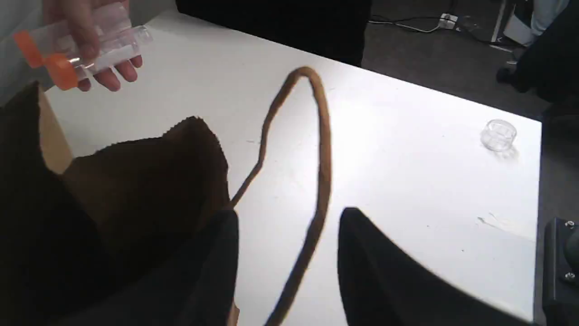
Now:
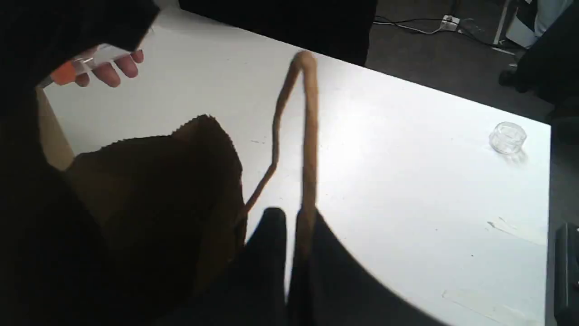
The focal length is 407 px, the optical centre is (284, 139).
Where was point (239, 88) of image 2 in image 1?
[237, 89]
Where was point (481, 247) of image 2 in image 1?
[471, 242]
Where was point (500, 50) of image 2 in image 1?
[497, 47]
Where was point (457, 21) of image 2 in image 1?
[454, 19]
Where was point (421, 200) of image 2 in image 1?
[413, 197]
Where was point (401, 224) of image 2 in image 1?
[394, 220]
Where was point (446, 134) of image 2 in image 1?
[438, 132]
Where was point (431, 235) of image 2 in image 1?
[423, 231]
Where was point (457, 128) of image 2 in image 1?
[450, 127]
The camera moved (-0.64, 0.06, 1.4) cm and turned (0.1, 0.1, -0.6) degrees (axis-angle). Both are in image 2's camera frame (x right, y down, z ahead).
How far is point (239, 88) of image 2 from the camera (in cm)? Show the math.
Same point in image 1: (237, 89)
Lens distortion: small
Without the rotation = (237, 89) rotated by (-0.1, -0.1, 0.6) degrees = (237, 89)
Shift in x = 237 - 239 = -2 px, too small to triangulate
Estimated depth ~ 66.7 cm
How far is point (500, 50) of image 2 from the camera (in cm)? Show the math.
Same point in image 1: (497, 47)
Lens distortion: small
Without the rotation = (497, 47) rotated by (-0.1, -0.1, 0.6) degrees = (497, 50)
Shift in x = 497 - 500 = -3 px, too small to triangulate
Estimated depth ~ 226.0 cm
